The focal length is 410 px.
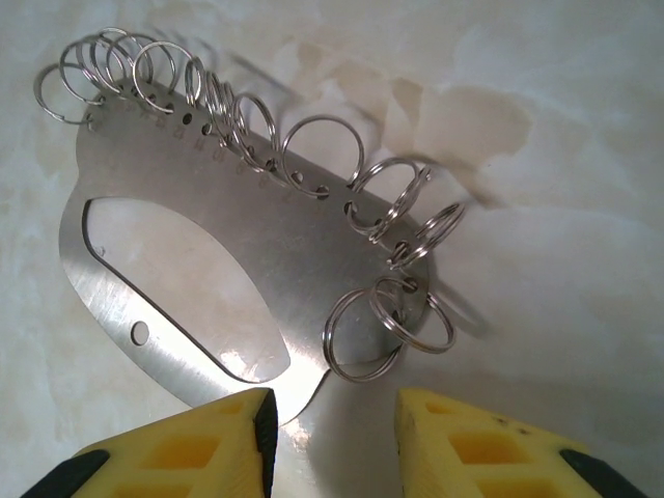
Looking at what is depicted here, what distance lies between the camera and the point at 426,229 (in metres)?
0.11

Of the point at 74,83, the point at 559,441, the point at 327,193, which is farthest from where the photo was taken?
the point at 74,83

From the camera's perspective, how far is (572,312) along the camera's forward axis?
0.09 m

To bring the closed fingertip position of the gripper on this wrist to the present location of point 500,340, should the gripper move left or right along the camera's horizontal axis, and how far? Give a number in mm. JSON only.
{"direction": "right", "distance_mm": 39}

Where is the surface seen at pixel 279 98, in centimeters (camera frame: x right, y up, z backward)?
(-1.7, 5.0, -13.1)

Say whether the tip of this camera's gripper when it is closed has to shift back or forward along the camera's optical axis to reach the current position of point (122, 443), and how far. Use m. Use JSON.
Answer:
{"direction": "back", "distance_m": 0.026}

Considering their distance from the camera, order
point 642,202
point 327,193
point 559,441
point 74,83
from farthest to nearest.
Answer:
point 74,83 → point 327,193 → point 642,202 → point 559,441

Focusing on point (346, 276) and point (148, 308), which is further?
point (148, 308)

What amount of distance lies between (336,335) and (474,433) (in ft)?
0.16

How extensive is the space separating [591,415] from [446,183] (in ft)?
0.20

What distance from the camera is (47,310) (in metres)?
0.16

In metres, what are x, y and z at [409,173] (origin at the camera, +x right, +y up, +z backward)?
(0.021, 0.022, -0.111)

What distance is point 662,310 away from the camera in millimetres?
86

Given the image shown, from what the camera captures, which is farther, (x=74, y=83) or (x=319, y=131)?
(x=74, y=83)

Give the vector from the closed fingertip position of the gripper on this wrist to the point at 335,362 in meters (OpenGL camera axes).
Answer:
(0.000, 0.006, -0.016)

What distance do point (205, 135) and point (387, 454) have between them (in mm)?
114

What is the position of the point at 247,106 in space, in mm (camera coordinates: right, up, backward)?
(-28, 49, -135)

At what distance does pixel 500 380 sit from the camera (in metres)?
0.10

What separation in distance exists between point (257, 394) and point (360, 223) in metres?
0.05

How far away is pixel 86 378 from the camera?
143 millimetres

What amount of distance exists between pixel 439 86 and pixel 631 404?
3.49 inches

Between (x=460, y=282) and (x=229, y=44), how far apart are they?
0.373ft

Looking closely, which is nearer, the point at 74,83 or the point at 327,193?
the point at 327,193

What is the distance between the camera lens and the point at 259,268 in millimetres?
124

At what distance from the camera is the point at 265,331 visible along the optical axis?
4.71 inches

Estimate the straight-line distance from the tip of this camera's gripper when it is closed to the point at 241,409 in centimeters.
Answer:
2.4

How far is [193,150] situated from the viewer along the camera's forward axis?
0.462 feet
